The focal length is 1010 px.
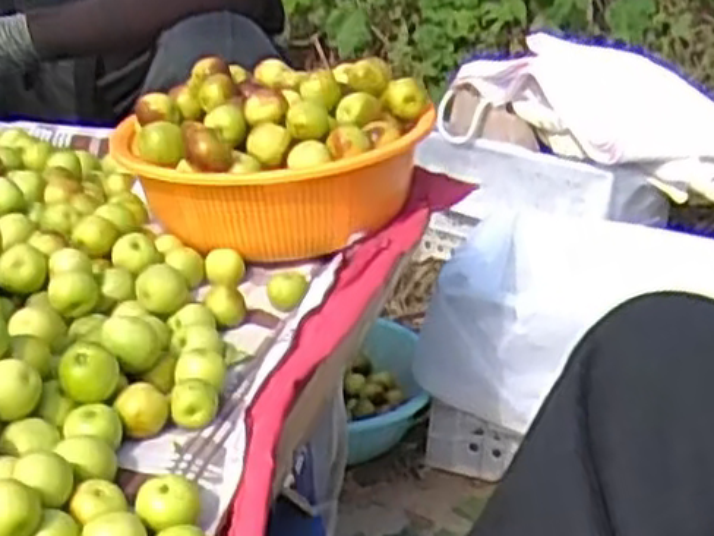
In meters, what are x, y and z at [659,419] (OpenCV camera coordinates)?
(0.149, 0.075, 0.503)

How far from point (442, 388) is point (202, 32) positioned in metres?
0.478

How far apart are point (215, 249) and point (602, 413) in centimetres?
34.5

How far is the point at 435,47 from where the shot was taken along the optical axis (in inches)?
84.29

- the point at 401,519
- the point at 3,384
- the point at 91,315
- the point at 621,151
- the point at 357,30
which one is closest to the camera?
the point at 3,384

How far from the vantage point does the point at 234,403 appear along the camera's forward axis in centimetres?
60.6

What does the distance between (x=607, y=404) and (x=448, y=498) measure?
0.640 meters

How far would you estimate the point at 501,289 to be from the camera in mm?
1121

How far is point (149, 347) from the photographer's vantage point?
59.9cm

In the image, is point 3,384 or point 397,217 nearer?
point 3,384

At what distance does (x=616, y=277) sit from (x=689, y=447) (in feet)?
2.660

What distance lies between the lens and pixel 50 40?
1.188 m

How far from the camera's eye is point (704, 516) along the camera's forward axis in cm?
47.9

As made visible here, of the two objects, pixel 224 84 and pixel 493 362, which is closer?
pixel 224 84

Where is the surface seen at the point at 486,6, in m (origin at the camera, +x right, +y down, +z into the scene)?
(0.275, -0.556, 2.154)

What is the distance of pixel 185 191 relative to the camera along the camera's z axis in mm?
746

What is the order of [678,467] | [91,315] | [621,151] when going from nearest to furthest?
[678,467] < [91,315] < [621,151]

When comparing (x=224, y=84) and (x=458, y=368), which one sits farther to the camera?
(x=458, y=368)

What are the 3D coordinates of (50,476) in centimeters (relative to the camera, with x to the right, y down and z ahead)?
(-15.0, 10.2, 48.8)

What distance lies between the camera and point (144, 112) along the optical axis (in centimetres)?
81.4

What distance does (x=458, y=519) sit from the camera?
1.100 m

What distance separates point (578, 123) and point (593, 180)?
0.089m

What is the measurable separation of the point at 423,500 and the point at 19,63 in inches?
26.70
